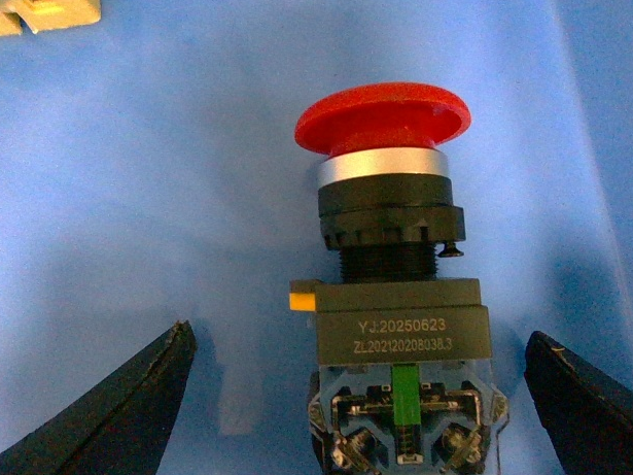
**Question:** what is distance of the button at <392, 296> to the camera
**Answer:** 8 centimeters

**Question:** Tell me how far into the scene the point at <260, 344> sits, measured from the camera.
**Answer:** 11 centimeters

**Question:** Estimate depth: the point at <65, 159>.
**Answer:** 12 centimeters

**Question:** What is the distance between the camera and the point at <226, 191>?
**Answer:** 11 centimeters

**Question:** What is the distance between the camera and the point at <183, 409>?
**Answer:** 10 centimeters

**Question:** how far is the button at <392, 296> from the point at <10, 247> in real life
**Answer:** 10 centimeters

**Question:** Give me the depth of the point at <83, 219>.
**Answer:** 11 centimeters

**Question:** Q: distance between the point at <72, 345> and the point at <83, 219>?
**Answer:** 3 centimeters

